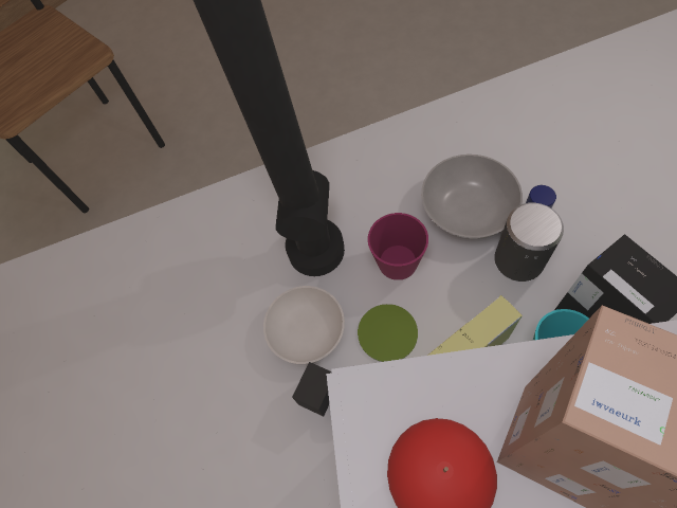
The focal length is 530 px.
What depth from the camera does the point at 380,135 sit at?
36.98 inches

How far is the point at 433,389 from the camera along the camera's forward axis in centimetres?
42.9

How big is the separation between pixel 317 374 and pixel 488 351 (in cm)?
31.5

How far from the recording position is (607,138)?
0.89m

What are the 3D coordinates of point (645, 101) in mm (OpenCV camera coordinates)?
(533, -265, 917)

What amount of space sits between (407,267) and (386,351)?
125mm

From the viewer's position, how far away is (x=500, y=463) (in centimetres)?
39.4

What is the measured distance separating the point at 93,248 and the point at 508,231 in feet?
2.19

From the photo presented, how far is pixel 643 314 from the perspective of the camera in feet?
1.89

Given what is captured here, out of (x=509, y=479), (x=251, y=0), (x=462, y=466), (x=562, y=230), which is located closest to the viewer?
(x=462, y=466)

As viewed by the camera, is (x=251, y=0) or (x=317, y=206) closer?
(x=251, y=0)

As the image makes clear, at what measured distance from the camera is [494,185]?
0.85 m

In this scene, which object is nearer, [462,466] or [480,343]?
[462,466]

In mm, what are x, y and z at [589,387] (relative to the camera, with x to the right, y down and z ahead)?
(117, 62, 246)

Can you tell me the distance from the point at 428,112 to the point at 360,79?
127.4 cm

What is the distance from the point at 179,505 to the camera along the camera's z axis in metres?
0.70

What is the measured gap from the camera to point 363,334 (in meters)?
0.77
